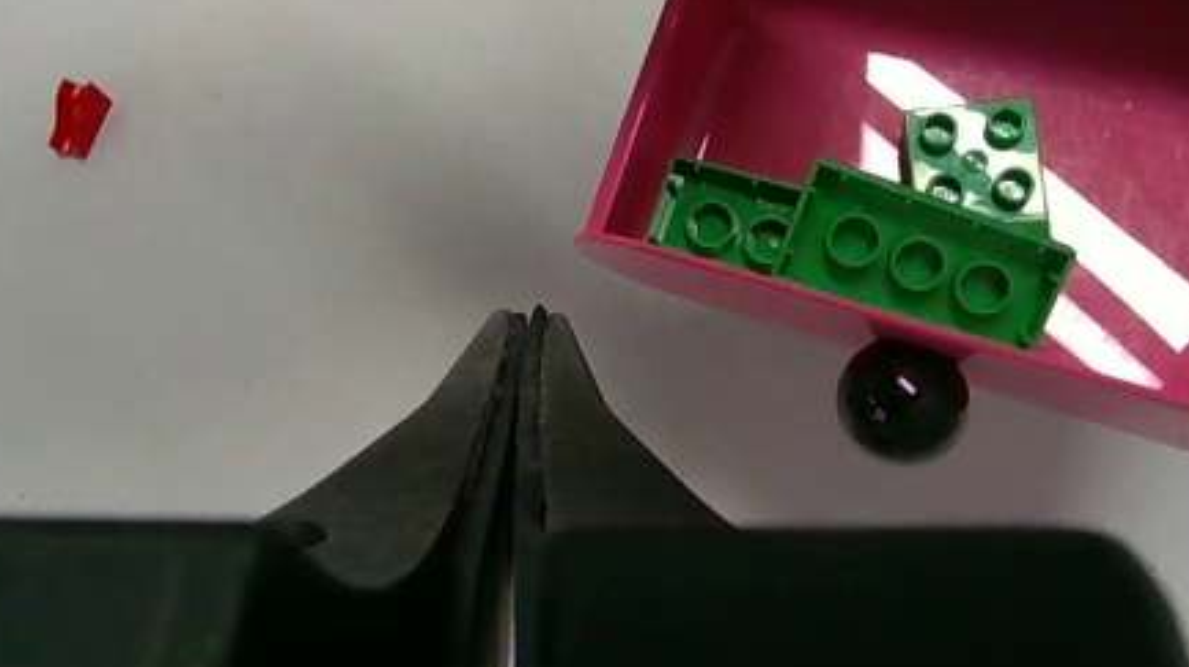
Query: Between the red lego near 83,105 and the green brick near 877,242, which has the smaller pixel column number, counting from the image's left edge: the green brick near 877,242 or the red lego near 83,105?
(1) the red lego
(2) the green brick
Result: (1) the red lego
Query: Were the green brick near 877,242 and the red lego near 83,105 swapped, would the camera then see the green brick near 877,242 to the right or left of the red lego near 83,105?
(1) right
(2) left
Result: (2) left
Query: A robot must reject the incorrect claim about distance to the camera. Which does it reject: the red lego near 83,105 is nearer or the green brick near 877,242 is nearer?
(1) the red lego is nearer
(2) the green brick is nearer
Result: (1) the red lego is nearer
